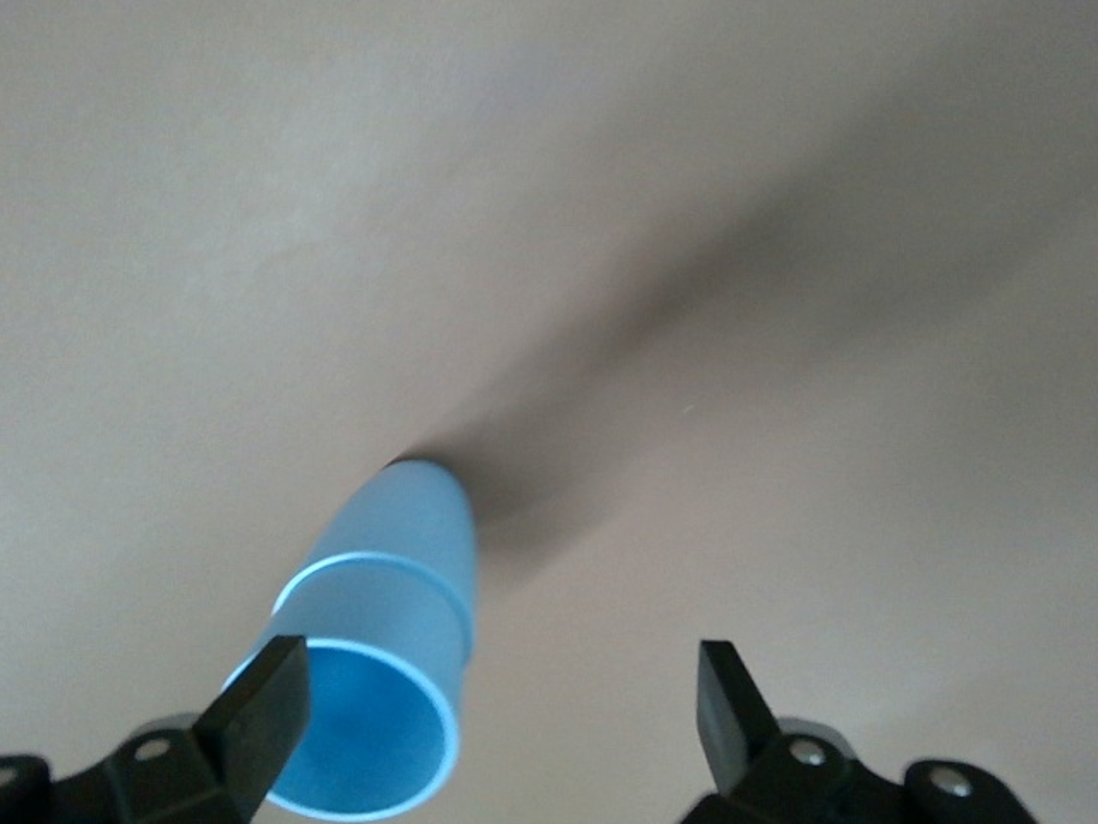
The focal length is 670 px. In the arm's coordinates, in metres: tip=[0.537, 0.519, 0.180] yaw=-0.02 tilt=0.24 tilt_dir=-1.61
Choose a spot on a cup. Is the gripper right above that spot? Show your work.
Cup: pixel (380, 599)
Spot straight below the gripper: (529, 403)
Offset right in the picture ≈ -0.041 m
Offset up in the picture ≈ -0.007 m
Picture right, in the arm's axes = (cos(yaw), sin(yaw)) = (cos(-0.02), sin(-0.02)) = (1.000, -0.020)
Picture up, in the arm's axes = (-sin(yaw), cos(yaw)) = (0.020, 1.000)
Move = offset right × picture right + offset up × picture up = -0.041 × (1.000, -0.020) + (-0.007) × (0.020, 1.000) = (-0.041, -0.006) m
Goal = tip + move = (0.537, 0.519) + (-0.041, -0.006) = (0.496, 0.513) m
Distance to move = √((-0.041)² + (-0.006)²) = 0.041 m
Lined up (within 0.02 m)? 0.041 ≥ 0.02, so no
